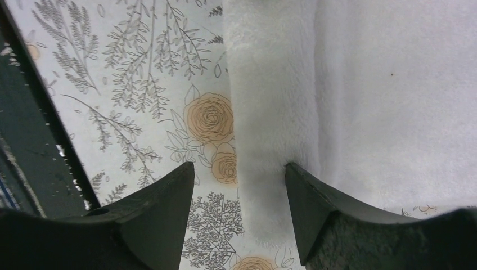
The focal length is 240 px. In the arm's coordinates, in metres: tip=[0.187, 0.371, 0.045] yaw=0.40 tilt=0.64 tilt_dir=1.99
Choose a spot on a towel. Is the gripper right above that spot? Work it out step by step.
Towel: pixel (367, 62)
Where the gripper would land: (240, 147)
Error right in the image ~ 0.081 m
Error up in the image ~ 0.063 m
Image right, in the arm's axes = (cos(yaw), sin(yaw)) = (cos(0.40), sin(0.40)) = (0.921, 0.389)
Image up, in the arm's axes = (-sin(yaw), cos(yaw)) = (-0.389, 0.921)
Move = error right * image right + error up * image up = 0.081 * (0.921, 0.389) + 0.063 * (-0.389, 0.921) = (0.050, 0.090) m
New position = tip + move = (0.187, 0.371) + (0.050, 0.090) = (0.237, 0.461) m
Length of the move = sqrt(0.050**2 + 0.090**2) = 0.103 m
Lined up (within 0.02 m)? 0.103 >= 0.02, so no
